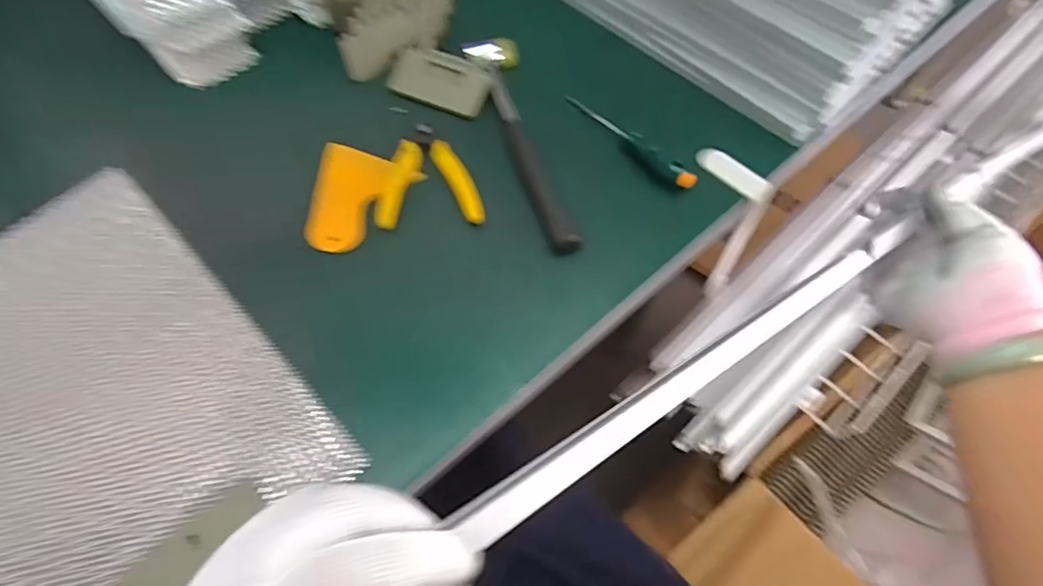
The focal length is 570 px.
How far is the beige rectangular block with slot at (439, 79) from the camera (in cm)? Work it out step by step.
Edges: (394, 63), (487, 96)
Actual size across the view ≈ 9.1 cm
Size in the image = √((487 - 394)² + (96 - 63)²) = 99 px
Depth = focal length · actual size / size in the image = 570 · 9.1 / 99 = 52.4 cm
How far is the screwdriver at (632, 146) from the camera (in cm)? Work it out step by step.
Edges: (565, 98), (692, 187)
Actual size across the view ≈ 13.4 cm
Size in the image = √((692 - 565)² + (187 - 98)²) = 155 px
Depth = focal length · actual size / size in the image = 570 · 13.4 / 155 = 49.3 cm
